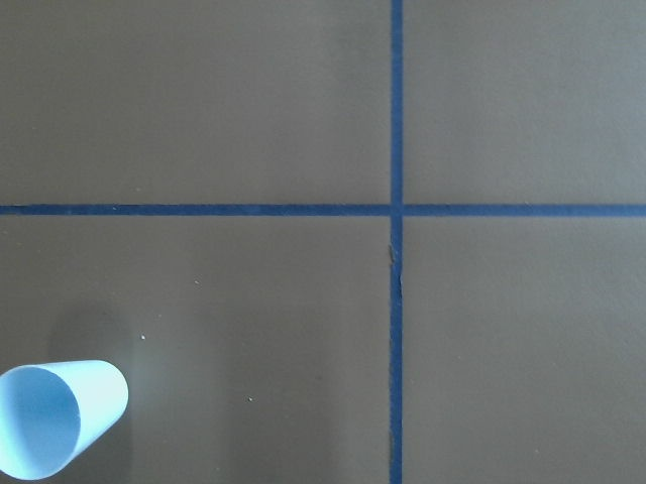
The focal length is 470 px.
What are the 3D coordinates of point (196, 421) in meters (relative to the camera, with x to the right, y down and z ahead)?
(-0.107, 0.152, 0.391)

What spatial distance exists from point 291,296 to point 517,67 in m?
0.267

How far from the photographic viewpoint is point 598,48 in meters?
0.380

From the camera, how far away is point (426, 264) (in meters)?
0.381

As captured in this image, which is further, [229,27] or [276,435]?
[229,27]

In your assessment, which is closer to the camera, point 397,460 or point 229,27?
point 397,460

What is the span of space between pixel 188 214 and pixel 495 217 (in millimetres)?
257

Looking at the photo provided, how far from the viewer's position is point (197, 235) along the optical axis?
40.2cm

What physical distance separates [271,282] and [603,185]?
280 millimetres

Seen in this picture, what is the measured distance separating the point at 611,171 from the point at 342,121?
0.722ft

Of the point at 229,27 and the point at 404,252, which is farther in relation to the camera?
the point at 229,27

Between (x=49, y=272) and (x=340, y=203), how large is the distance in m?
0.264

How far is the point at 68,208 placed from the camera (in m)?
0.415

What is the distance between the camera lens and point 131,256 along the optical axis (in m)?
0.406

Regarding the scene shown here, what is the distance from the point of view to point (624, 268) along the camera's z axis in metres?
0.367

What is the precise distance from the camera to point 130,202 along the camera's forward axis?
41.0cm

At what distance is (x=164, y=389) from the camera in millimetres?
396

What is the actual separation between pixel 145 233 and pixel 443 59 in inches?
11.58

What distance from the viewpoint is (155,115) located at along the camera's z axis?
1.353ft

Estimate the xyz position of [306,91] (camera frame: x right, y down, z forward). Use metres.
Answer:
(-0.015, -0.128, 0.400)

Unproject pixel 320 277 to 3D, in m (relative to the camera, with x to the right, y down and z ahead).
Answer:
(-0.003, 0.031, 0.389)
